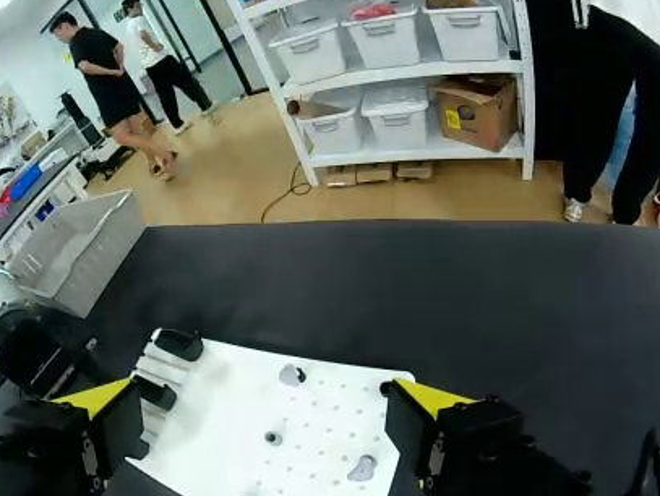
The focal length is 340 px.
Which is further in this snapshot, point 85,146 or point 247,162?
point 85,146

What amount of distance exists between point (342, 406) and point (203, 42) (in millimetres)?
3860

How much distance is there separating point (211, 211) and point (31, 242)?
147.2 centimetres

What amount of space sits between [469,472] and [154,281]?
475 mm

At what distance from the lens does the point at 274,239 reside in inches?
17.14

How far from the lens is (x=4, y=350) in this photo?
18.9 cm

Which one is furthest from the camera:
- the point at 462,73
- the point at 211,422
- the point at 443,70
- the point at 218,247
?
the point at 462,73

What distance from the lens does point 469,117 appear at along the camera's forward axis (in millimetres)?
1363

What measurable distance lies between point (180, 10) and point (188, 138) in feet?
4.842

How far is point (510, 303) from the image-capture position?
0.926 ft

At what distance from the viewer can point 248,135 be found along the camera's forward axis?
8.745 feet

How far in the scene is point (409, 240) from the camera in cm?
37.0

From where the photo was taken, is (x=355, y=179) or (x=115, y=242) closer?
(x=115, y=242)

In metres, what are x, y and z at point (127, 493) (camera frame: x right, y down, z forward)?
(-0.186, 0.240, 0.225)

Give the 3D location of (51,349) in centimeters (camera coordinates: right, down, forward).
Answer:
(-27.5, 10.1, 24.8)

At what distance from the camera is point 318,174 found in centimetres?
187.4

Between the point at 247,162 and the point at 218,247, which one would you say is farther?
the point at 247,162

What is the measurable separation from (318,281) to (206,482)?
0.756 feet

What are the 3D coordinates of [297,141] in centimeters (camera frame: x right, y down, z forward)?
(-15.4, -54.4, 169.4)

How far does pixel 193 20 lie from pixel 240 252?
3.620 meters

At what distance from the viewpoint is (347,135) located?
1.633 m

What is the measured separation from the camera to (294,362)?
0.970ft

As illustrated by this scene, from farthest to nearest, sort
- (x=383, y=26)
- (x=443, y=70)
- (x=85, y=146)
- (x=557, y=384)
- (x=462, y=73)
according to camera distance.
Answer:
1. (x=85, y=146)
2. (x=462, y=73)
3. (x=443, y=70)
4. (x=383, y=26)
5. (x=557, y=384)
